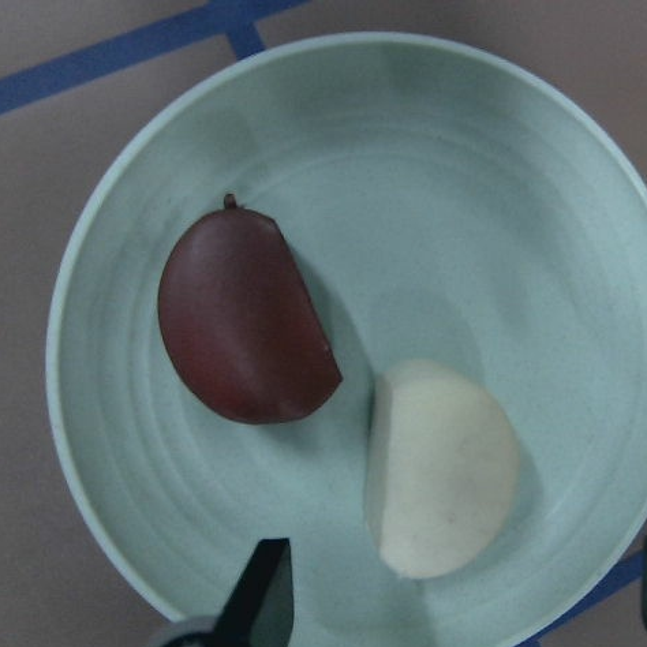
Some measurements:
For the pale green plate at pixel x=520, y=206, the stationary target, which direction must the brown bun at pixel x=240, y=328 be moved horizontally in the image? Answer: right
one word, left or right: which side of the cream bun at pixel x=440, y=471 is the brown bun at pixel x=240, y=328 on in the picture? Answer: left
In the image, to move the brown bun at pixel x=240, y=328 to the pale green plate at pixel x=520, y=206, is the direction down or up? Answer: up
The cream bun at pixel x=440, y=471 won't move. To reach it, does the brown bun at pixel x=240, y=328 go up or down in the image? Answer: down
